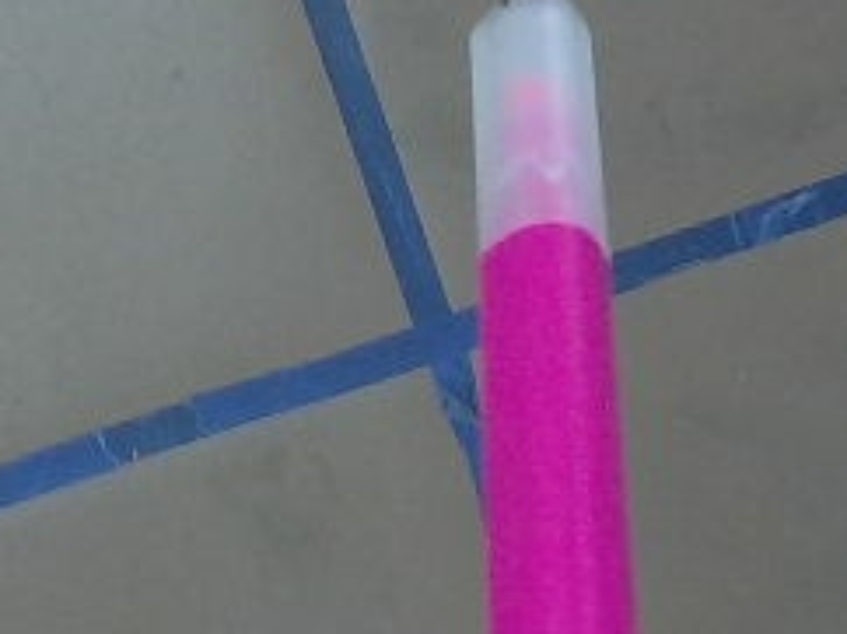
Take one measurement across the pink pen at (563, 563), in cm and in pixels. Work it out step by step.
Actual span ≈ 1.4 cm
Endpoints: (491, 569), (628, 559)
Span in the image = sqrt((628 - 491)^2 + (569 - 559)^2) = 137 px
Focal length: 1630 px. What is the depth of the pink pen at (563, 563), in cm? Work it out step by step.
Distance = focal length * actual span / span in the image = 1630 * 1.4 / 137 = 16.7 cm
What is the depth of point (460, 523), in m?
0.39
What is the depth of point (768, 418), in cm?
39.6
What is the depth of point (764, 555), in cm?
39.4
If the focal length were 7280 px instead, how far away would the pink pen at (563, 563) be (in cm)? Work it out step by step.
Distance = focal length * actual span / span in the image = 7280 * 1.4 / 137 = 74.4 cm
